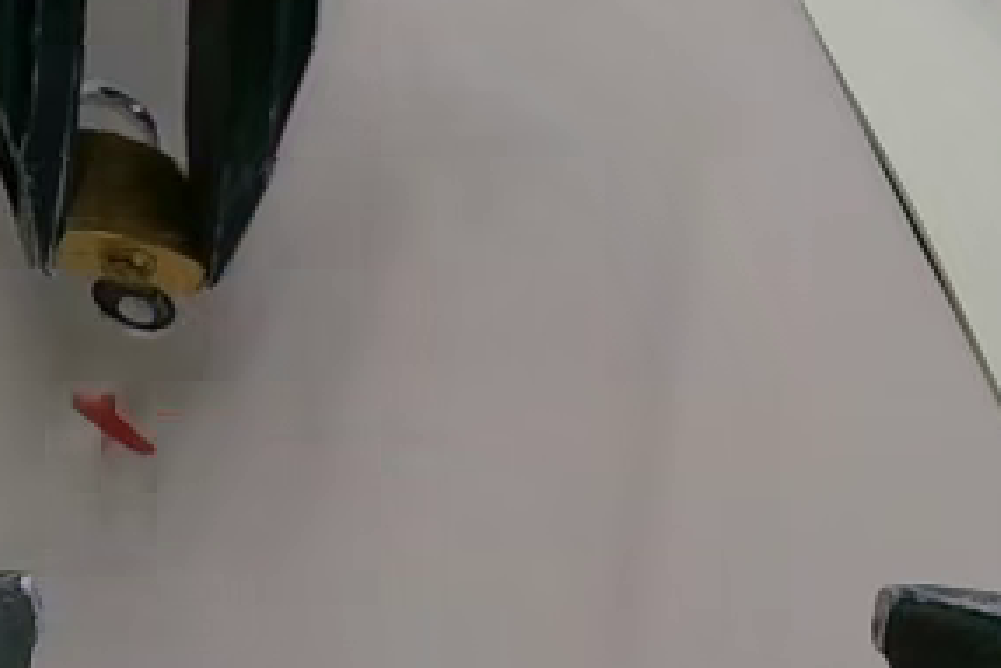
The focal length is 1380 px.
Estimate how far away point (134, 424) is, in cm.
22.9
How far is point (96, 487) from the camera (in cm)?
22.2
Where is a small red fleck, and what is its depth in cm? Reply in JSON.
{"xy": [96, 407], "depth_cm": 22.7}
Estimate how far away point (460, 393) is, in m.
0.259
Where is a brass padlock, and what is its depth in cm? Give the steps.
Location: (127, 236)
Opposite edges: (124, 324), (151, 144)
Apparent size = sqrt((151 - 124)**2 + (324 - 144)**2) = 182 px
True size ~ 2.8 cm
Distance = focal length * true size / apparent size = 1380 * 2.8 / 182 = 21.2 cm
